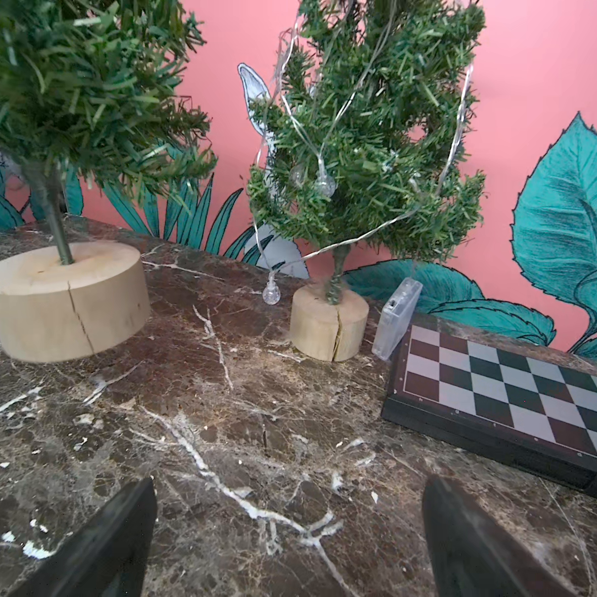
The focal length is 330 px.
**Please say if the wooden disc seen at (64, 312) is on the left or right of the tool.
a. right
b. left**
b.

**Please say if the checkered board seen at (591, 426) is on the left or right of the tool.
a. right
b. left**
a.

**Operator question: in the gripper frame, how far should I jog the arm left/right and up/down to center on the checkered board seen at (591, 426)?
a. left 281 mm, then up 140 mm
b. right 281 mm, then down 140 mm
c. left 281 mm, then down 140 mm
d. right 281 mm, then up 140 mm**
b.

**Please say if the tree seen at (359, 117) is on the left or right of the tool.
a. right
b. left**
a.

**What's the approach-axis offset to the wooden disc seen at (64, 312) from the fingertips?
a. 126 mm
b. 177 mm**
a.

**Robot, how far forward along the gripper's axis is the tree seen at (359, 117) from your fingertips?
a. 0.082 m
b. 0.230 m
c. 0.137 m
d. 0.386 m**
b.

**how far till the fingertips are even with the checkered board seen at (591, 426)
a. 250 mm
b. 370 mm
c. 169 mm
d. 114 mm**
c.

